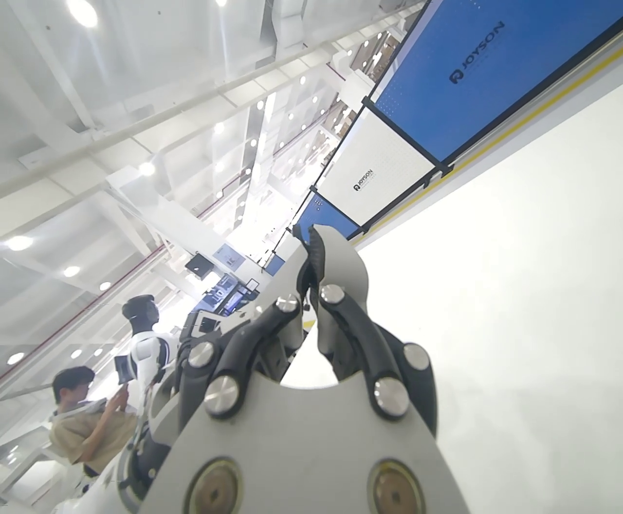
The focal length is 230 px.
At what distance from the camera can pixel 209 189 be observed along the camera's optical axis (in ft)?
27.11

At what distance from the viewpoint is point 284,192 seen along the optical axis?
319.89 inches

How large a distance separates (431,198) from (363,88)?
8716 millimetres

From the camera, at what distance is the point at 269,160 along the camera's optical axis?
330.88 inches

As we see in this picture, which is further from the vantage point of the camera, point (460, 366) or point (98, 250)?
point (98, 250)

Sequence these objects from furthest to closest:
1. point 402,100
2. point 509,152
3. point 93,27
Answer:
point 93,27
point 402,100
point 509,152

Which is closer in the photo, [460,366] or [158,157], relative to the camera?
[460,366]

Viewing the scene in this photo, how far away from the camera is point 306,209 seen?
3.63 m

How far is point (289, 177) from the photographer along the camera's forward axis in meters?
8.28

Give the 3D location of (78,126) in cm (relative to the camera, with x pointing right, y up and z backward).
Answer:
(-554.5, 278.6, -500.8)

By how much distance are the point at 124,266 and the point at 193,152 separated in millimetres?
4324

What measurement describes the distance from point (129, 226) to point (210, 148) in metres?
3.48

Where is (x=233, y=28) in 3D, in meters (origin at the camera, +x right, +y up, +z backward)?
(-2.295, 6.089, -6.079)

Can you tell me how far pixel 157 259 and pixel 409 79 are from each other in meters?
8.04

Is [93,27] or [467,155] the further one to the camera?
[93,27]

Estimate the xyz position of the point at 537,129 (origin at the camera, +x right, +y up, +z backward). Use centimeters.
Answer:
(143.3, 74.9, -141.7)

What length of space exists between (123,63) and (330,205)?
19.539ft

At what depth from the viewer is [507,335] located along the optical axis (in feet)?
0.60

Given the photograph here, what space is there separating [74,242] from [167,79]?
15.949 ft

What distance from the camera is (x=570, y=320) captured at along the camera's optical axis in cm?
15.5

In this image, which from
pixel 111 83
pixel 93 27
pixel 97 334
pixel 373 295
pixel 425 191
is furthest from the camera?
pixel 97 334

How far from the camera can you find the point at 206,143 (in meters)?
7.10

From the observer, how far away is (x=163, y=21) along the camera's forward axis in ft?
15.98
